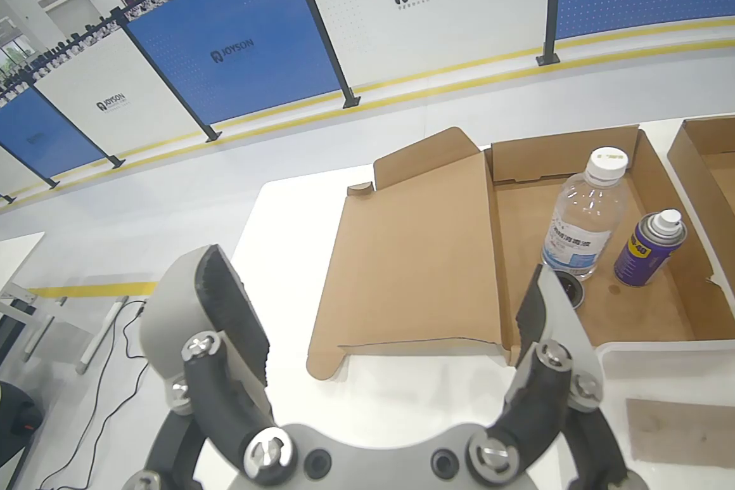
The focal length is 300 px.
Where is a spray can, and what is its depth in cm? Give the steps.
Position in the image: (658, 235)
Edge pixels: (633, 232), (666, 261)
Size in pixels = √((666 − 633)² + (261 − 232)²) = 44 px
True size ≈ 4.4 cm
Distance = focal length × true size / size in pixels = 300 × 4.4 / 44 = 30.0 cm
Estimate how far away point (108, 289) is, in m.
1.963
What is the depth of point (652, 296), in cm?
34.9
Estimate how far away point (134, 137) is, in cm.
311.6
